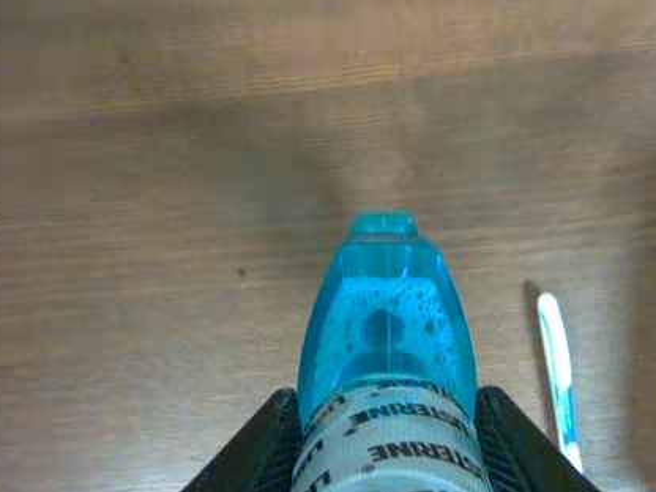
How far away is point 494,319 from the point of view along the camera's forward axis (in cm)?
26.5

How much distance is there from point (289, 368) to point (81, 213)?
0.140 metres

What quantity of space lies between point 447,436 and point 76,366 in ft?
0.920

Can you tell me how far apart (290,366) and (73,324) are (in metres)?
0.123

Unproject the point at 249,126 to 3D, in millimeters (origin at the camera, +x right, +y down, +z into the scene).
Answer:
(-40, -63, 276)

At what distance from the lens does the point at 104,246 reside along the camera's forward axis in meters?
0.294

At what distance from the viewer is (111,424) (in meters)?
0.304

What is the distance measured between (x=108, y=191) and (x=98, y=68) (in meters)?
0.065

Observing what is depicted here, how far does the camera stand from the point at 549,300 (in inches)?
9.91

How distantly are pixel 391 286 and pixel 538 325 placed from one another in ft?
0.608

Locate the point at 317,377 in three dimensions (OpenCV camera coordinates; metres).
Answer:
(-0.002, 0.025, 0.099)

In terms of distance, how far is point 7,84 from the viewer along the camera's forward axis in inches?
11.59

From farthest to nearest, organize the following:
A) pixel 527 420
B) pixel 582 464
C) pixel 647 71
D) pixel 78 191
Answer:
pixel 78 191
pixel 582 464
pixel 647 71
pixel 527 420

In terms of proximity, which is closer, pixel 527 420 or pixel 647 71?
pixel 527 420

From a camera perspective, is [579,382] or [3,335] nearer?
[579,382]

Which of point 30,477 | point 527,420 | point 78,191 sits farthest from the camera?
point 30,477

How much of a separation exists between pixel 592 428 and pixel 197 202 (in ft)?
0.803

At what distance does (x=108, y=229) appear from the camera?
29.3 cm

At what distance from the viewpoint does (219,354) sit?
0.290m

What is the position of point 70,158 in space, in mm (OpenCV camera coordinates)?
(-137, -47, 292)

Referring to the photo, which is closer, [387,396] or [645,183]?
[387,396]

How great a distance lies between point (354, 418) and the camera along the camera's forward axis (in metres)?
0.078

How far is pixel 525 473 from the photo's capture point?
6.2cm
